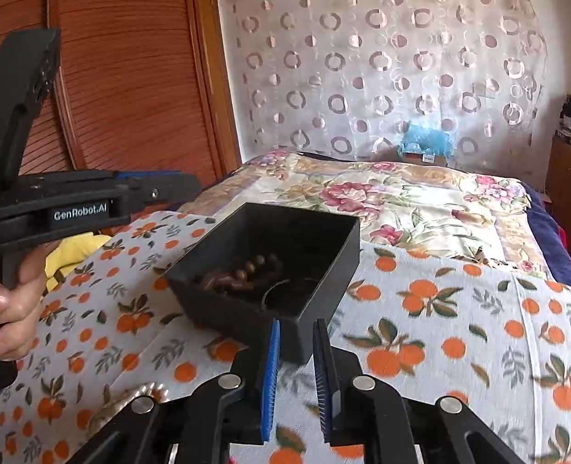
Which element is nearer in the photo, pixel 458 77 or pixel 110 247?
pixel 110 247

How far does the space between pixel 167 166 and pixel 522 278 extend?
1.222 metres

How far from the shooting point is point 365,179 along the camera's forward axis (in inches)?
47.60

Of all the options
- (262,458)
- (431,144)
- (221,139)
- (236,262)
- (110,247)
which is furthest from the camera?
(431,144)

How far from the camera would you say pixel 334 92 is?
72.75 inches

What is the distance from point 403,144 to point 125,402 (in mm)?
2025

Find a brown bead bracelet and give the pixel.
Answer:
(238,276)

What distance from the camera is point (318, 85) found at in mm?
1871

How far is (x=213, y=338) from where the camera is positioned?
0.746ft

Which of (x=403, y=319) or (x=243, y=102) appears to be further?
(x=243, y=102)

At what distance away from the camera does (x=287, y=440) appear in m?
0.145

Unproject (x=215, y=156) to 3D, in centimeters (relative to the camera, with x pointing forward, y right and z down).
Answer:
(139.0, -36.1, -39.0)

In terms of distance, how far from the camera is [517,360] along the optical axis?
0.150 m

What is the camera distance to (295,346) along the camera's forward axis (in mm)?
178

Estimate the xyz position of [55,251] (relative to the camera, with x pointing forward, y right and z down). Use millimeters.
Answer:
(536, -579, 32)

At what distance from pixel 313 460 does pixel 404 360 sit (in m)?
0.099

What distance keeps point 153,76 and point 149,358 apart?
1134mm

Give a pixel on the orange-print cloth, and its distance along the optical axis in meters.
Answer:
(458, 316), 0.203 meters

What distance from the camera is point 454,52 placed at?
1.329 meters
